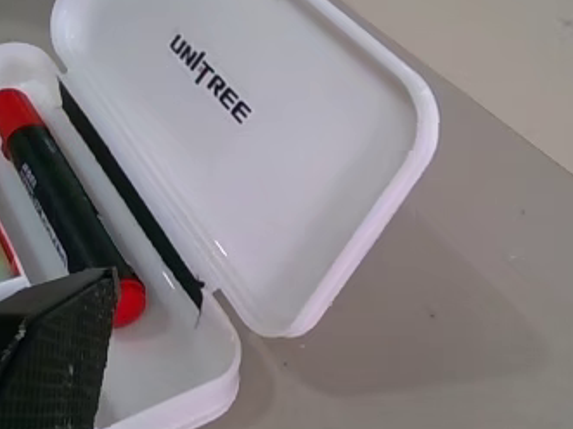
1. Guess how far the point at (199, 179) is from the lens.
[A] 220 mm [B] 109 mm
A
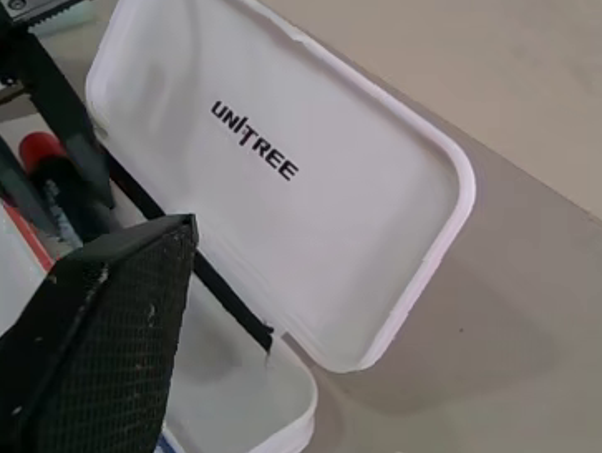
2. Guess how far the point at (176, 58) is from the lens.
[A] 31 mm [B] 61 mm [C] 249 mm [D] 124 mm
C
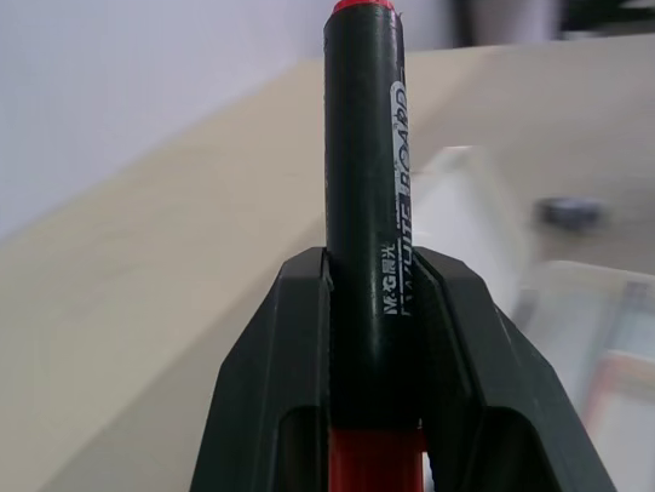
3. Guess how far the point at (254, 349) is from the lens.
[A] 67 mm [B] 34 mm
A
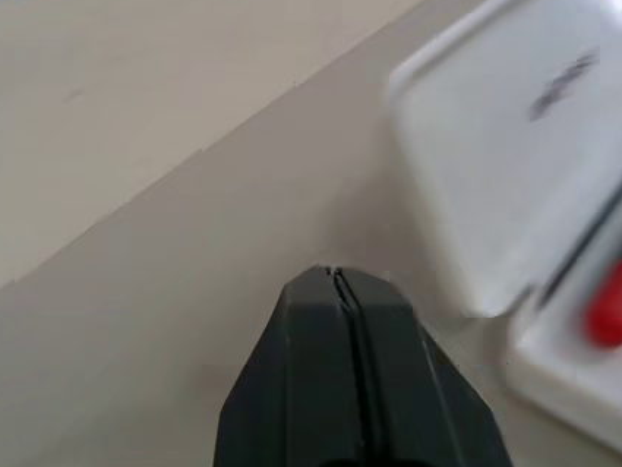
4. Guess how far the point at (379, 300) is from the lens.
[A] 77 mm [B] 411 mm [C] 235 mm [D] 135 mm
A
